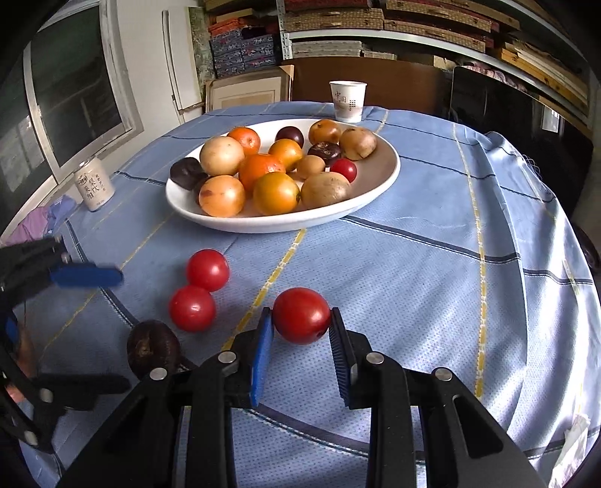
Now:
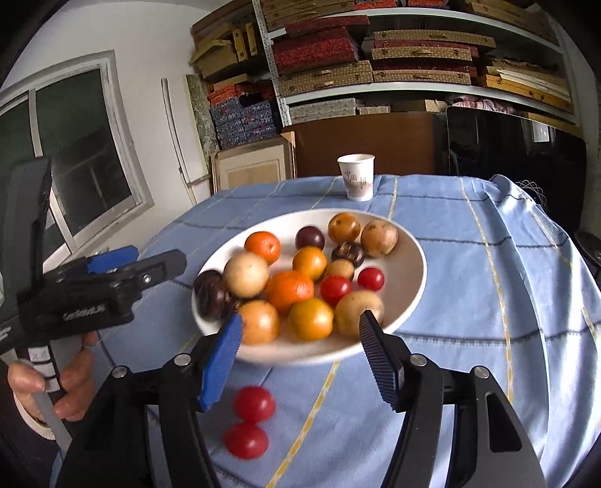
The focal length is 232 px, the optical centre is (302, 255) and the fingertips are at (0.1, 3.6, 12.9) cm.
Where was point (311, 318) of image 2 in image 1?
[276, 185]
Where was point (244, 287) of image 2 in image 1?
[215, 164]
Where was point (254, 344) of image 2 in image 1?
[217, 214]
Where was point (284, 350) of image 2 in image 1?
[248, 219]
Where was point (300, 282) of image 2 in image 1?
[271, 162]
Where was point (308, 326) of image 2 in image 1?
[271, 193]
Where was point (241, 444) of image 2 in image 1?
[183, 306]
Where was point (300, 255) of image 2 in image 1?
[276, 144]
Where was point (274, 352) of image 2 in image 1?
[236, 220]
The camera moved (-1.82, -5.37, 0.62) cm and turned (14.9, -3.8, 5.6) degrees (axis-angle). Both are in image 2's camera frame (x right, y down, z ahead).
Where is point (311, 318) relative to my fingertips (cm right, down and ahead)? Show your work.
Match in image 1: (276, 185)
Lens distortion: small
Corrected for the turn = (276, 185) rotated by (-14.9, 3.8, -5.6) degrees = (289, 249)
Parallax in y = 249 - 318 = -69 px
Pixels from centre = 249 - 255 = -6 px
Depth = (focal length · move down - pixels from centre · move ahead) / parallax = (232 · (-5.37) - (-6) · 0.62) / (-69) = (-1245.84 - (-3.72)) / (-69) = -1242.12 / (-69) = 18.0 cm
Right of the camera = (x - centre x) · depth / focal length = (311 - 302) · 18.0 / 232 = 0.7 cm
Down from the camera = (y - centre y) · depth / focal length = (318 - 255) · 18.0 / 232 = 4.9 cm
Offset = (right, down, depth) - fingertips = (0.7, 4.9, 18.0) - (0.1, 3.6, 12.9) = (0.6, 1.3, 5.1) cm
If I closed now, would that point be between the fingertips? no
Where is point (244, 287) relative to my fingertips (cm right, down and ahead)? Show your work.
Match in image 1: (215, 164)
Lens distortion: too large to triangulate
Estimated depth ≈ 20.5 cm
Right of the camera ≈ -5.3 cm
Down from the camera ≈ 2.9 cm
Offset = (right, down, depth) - fingertips = (-5.3, 2.9, 20.5) - (0.1, 3.6, 12.9) = (-5.4, -0.7, 7.6) cm
If I closed now, would that point be between the fingertips? no
